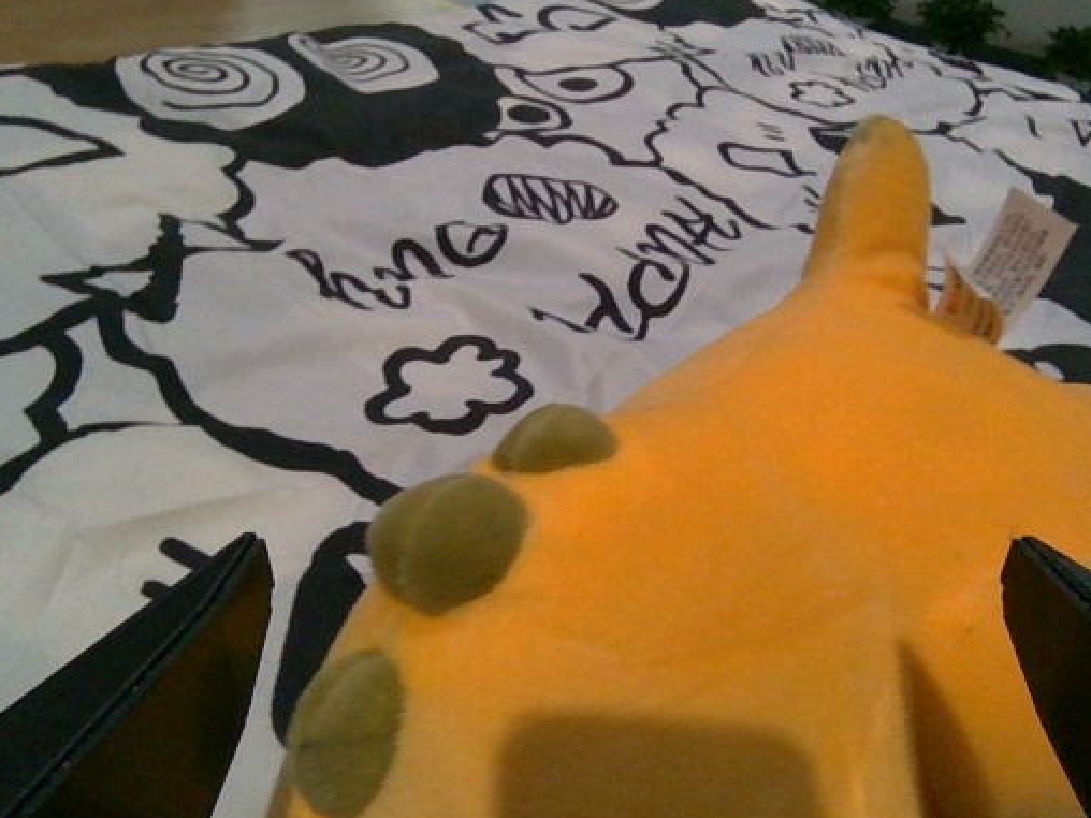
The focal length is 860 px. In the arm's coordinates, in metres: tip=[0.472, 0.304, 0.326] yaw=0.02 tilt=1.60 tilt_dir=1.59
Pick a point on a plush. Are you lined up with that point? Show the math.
Plush: at (778, 563)
Going straight down, the gripper lands at: (600, 688)
Gap right in the picture ≈ 0.030 m
Gap up in the picture ≈ 0.026 m
Picture right, in the arm's axes = (cos(yaw), sin(yaw)) = (cos(0.02), sin(0.02)) = (1.000, 0.020)
Picture up, in the arm's axes = (-sin(yaw), cos(yaw)) = (-0.020, 1.000)
Move = gap right × picture right + gap up × picture up = 0.030 × (1.000, 0.020) + 0.026 × (-0.020, 1.000) = (0.029, 0.027) m
Target = tip + move = (0.472, 0.304) + (0.029, 0.027) = (0.501, 0.331) m
Length of the move = √(0.029² + 0.027²) = 0.040 m
Lined up (within 0.02 m)? 0.040 ≥ 0.02, so no
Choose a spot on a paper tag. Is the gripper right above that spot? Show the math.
Paper tag: at (1010, 265)
Going straight down, the gripper lands at: (600, 688)
Gap right in the picture ≈ 0.114 m
Gap up in the picture ≈ 0.136 m
Picture right, in the arm's axes = (cos(yaw), sin(yaw)) = (cos(0.02), sin(0.02)) = (1.000, 0.020)
Picture up, in the arm's axes = (-sin(yaw), cos(yaw)) = (-0.020, 1.000)
Move = gap right × picture right + gap up × picture up = 0.114 × (1.000, 0.020) + 0.136 × (-0.020, 1.000) = (0.111, 0.138) m
Target = tip + move = (0.472, 0.304) + (0.111, 0.138) = (0.583, 0.442) m
Length of the move = √(0.111² + 0.138²) = 0.177 m
Lined up (within 0.02 m)? 0.177 ≥ 0.02, so no
